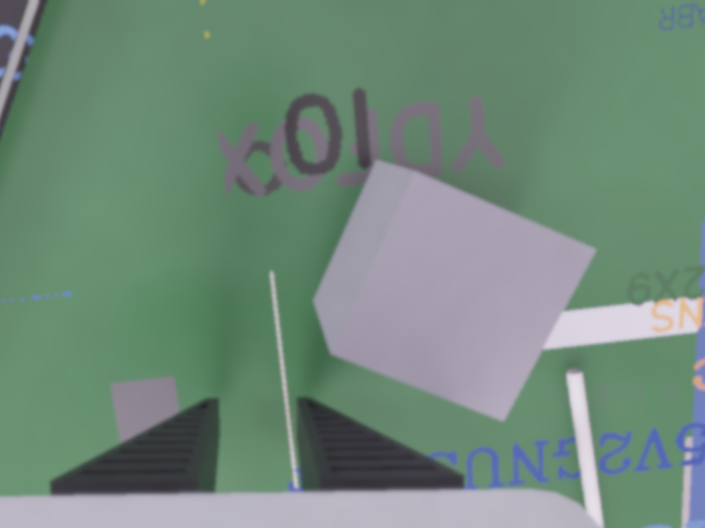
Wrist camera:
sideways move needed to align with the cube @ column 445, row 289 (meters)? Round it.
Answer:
0.04 m right, approximately.
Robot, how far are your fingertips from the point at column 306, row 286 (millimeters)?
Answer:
I'd put it at 36 mm.
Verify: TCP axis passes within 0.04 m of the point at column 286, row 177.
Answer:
no
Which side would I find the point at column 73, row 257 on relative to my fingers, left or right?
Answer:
That's left.
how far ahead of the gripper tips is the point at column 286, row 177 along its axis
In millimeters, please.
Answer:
Approx. 5 mm.
